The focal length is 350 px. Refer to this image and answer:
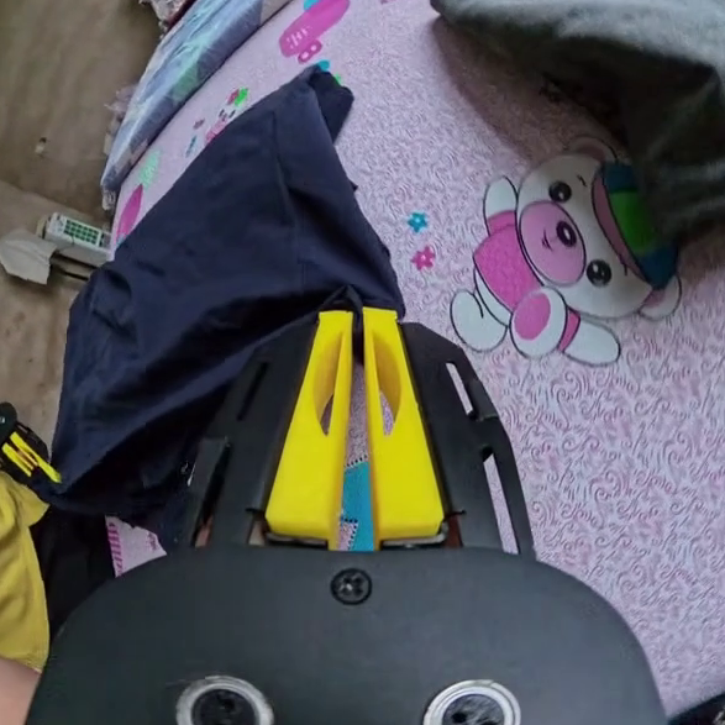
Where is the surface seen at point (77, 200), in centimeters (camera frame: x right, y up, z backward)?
(-308.8, 165.1, -271.2)

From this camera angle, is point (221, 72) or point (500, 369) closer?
point (500, 369)

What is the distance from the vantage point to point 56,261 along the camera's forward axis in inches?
99.96

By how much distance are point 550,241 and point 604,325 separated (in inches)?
2.52

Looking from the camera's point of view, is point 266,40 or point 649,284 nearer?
point 649,284

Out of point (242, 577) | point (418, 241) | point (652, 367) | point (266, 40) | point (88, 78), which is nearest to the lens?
point (242, 577)

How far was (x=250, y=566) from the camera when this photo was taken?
0.166 ft

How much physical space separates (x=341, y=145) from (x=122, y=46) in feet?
10.744

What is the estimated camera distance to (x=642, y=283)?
164 millimetres

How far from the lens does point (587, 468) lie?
0.176 meters

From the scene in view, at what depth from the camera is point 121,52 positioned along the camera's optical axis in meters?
1.681

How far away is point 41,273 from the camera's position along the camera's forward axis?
7.541 ft

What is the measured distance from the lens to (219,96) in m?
0.520

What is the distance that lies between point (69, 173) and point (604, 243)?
13.871ft

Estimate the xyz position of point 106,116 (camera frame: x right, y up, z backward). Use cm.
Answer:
(-235.3, 217.5, -213.2)

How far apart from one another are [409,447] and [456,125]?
0.914 feet

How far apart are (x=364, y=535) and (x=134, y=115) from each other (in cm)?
122.2

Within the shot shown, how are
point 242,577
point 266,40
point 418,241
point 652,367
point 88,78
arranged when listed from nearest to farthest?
point 242,577 → point 652,367 → point 418,241 → point 266,40 → point 88,78

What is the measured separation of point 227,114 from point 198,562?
0.661 meters

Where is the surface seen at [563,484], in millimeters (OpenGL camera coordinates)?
(118, -74, -182)

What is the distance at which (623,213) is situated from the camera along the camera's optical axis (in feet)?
0.559

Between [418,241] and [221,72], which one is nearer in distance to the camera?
[418,241]

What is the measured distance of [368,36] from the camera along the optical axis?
31.8 centimetres
